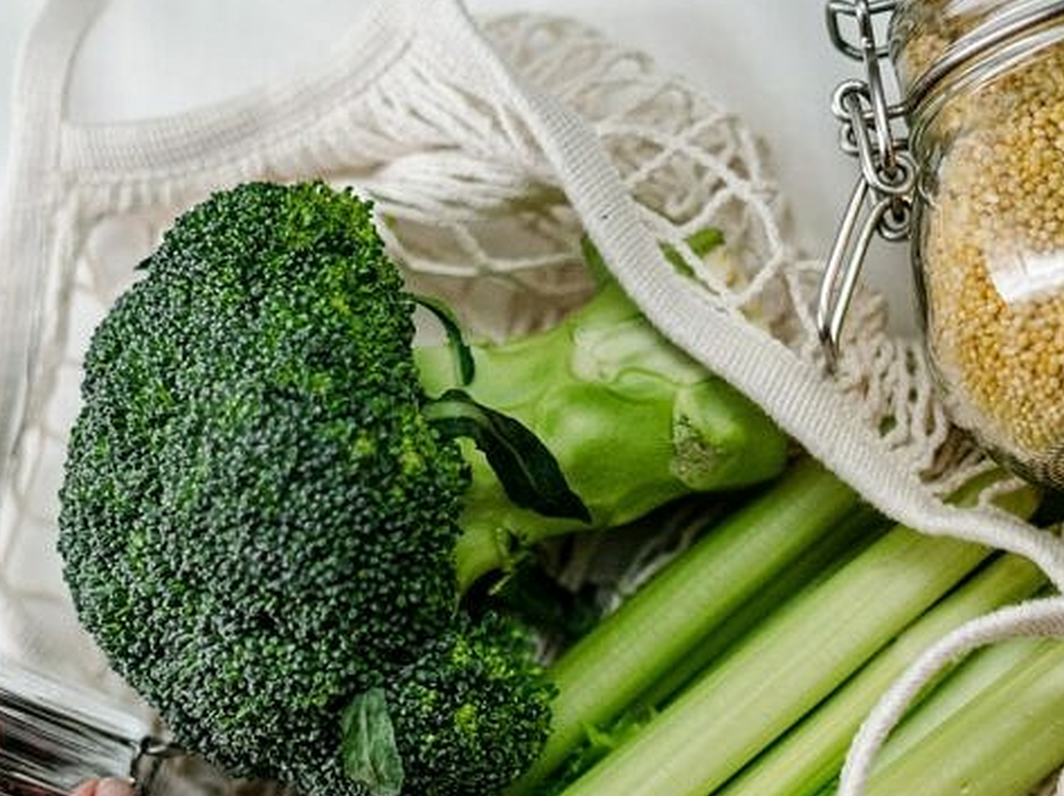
[INFO] range to the broccoli stem: 60 centimeters
[INFO] range to the broccoli: 56 centimeters
[INFO] range to the metal wire latch at pixel (873, 156): 59 centimeters
[INFO] range to pixel (970, 158): 56 centimeters
